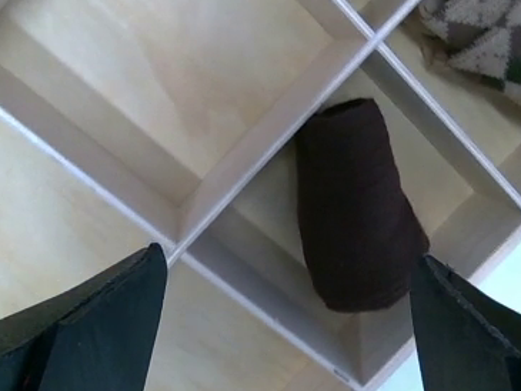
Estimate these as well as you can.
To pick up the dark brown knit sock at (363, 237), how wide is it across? 45mm
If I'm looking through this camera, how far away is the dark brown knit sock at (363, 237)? 226mm
